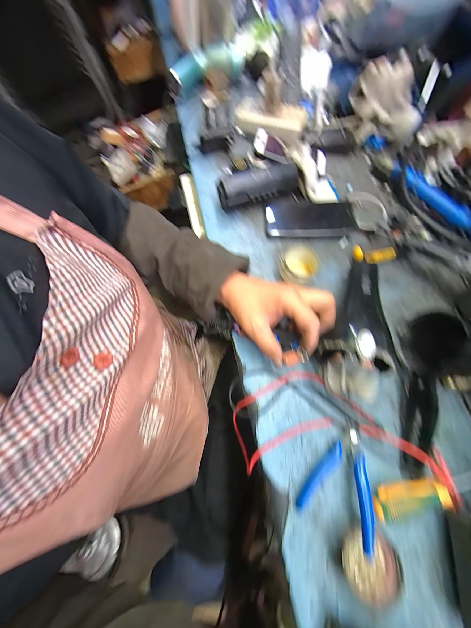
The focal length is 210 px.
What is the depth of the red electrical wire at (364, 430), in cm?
27.2
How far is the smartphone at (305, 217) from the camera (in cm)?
39.4
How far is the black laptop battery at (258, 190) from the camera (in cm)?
40.0
